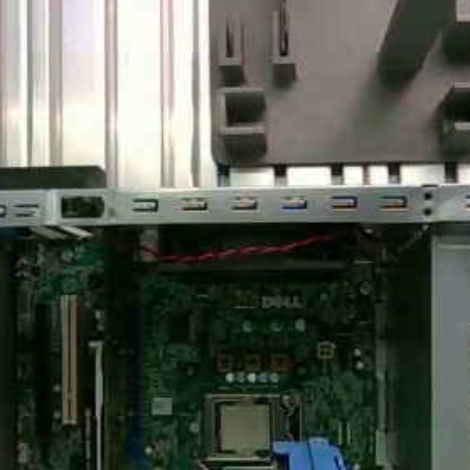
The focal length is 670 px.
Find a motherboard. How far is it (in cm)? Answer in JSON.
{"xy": [165, 373], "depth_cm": 45.0}
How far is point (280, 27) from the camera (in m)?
0.438
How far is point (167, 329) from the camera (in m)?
0.450
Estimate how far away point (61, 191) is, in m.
0.296
